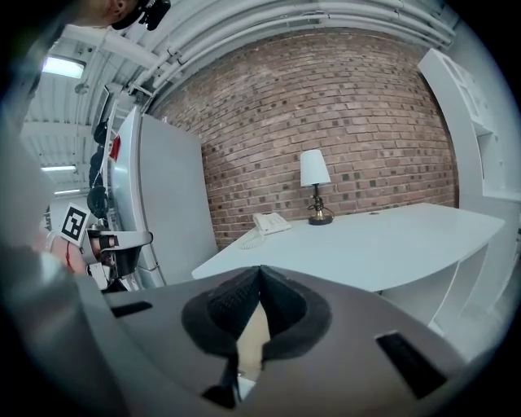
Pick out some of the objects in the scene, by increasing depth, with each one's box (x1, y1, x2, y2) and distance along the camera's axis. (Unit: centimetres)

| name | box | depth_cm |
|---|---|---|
| white refrigerator | [109, 108, 217, 288] | 53.0 |
| white table lamp | [300, 149, 334, 226] | 55.4 |
| white corded telephone | [241, 213, 291, 250] | 62.1 |

